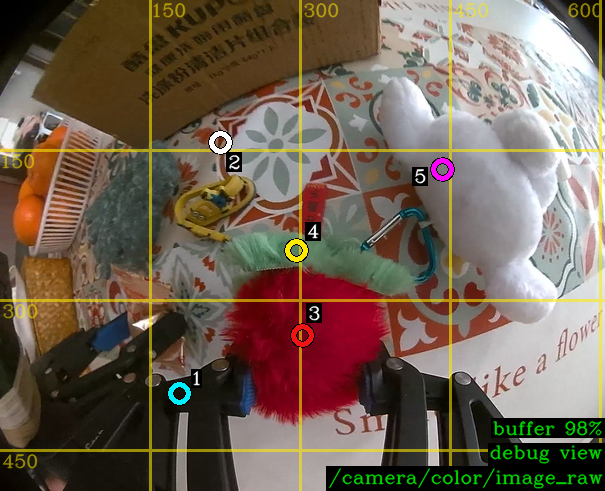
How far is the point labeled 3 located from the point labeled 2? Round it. The direct distance between the point labeled 3 and the point labeled 2 works out to 6 inches.
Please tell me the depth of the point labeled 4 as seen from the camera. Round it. From the lens, the point labeled 4 is about 4 inches away.
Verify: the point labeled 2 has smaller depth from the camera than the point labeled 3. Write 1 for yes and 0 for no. 0
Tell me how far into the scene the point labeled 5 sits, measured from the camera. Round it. From where the picture was taken, the point labeled 5 is about 3 inches away.
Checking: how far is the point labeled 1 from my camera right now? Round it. From the look of it, the point labeled 1 is 3 inches from the camera.
